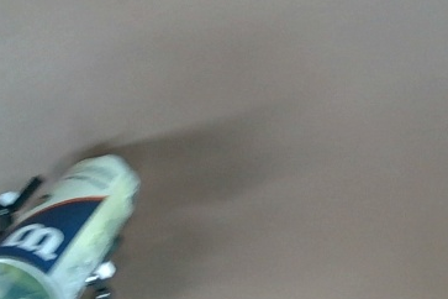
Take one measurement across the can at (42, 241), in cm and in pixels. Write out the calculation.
True size ≈ 7.2 cm
Opposite edges: (20, 218), (84, 286)
Size in pixels = √((84 - 20)² + (286 - 218)²) = 93 px
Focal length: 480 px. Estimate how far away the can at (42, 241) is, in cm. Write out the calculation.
Depth = focal length × true size / size in pixels = 480 × 7.2 / 93 = 37.2 cm
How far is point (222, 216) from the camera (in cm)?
52.5
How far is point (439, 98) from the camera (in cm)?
45.7
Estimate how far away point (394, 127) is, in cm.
47.2
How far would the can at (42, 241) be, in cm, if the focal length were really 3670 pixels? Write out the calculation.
Depth = focal length × true size / size in pixels = 3670 × 7.2 / 93 = 284.1 cm
